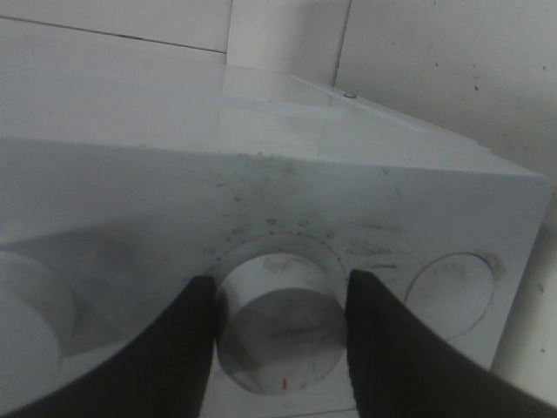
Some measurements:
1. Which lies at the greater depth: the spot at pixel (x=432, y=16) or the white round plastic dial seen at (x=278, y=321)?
the spot at pixel (x=432, y=16)
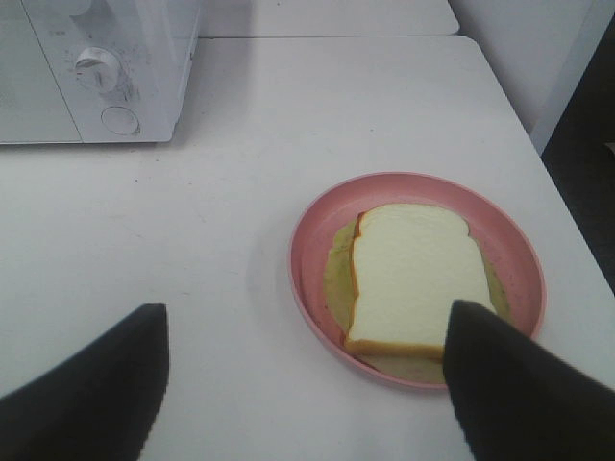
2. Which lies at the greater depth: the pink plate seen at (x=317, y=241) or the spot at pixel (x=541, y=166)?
the spot at pixel (x=541, y=166)
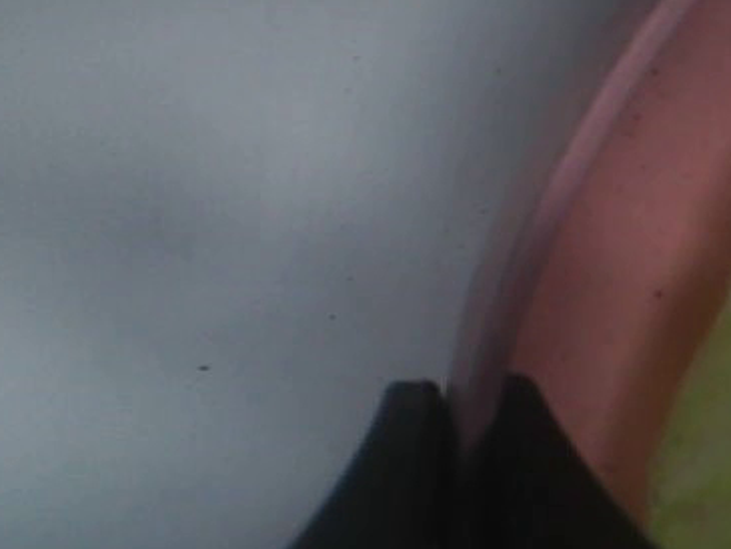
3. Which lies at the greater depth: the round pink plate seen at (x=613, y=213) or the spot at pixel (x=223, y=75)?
the spot at pixel (x=223, y=75)
